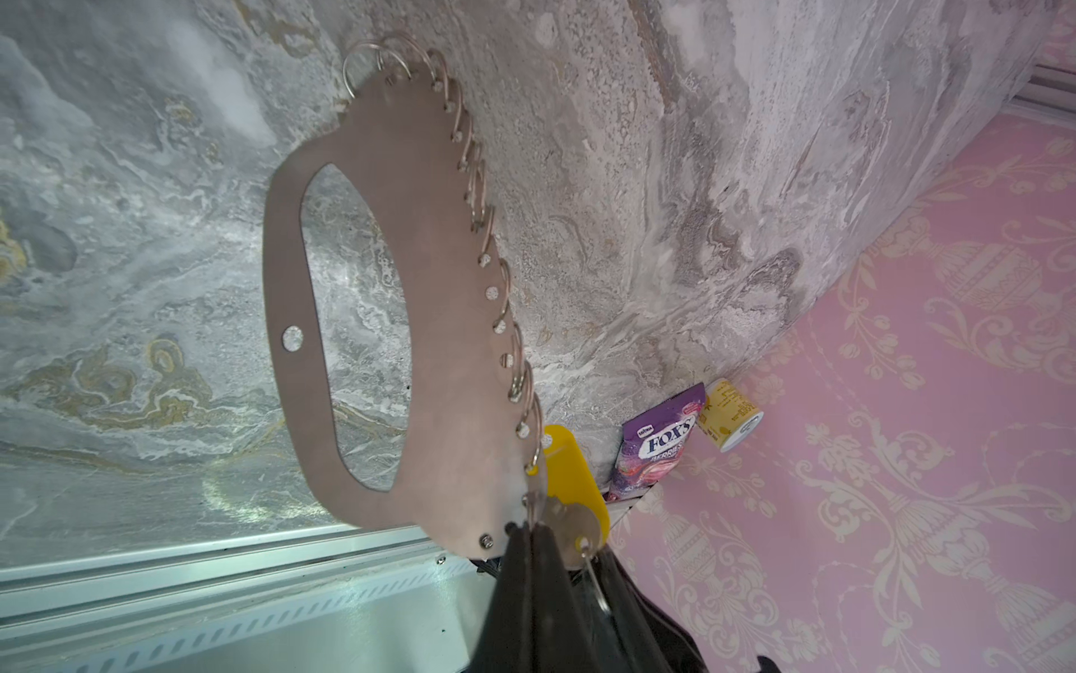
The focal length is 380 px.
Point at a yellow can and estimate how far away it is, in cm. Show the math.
Pixel: (730, 416)
Opposite edges: (707, 434), (743, 395)
Size in pixels = sqrt((743 - 707)^2 + (434 - 395)^2) = 53 px
Physical size ≈ 6.8 cm
Distance from the camera = focal length * physical size / size in pixels = 380 * 6.8 / 53 = 48.8 cm
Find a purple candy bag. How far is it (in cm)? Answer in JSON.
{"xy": [655, 433], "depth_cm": 47.1}
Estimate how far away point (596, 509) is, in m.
0.127
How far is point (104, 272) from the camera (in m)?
0.126
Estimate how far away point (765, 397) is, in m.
0.625
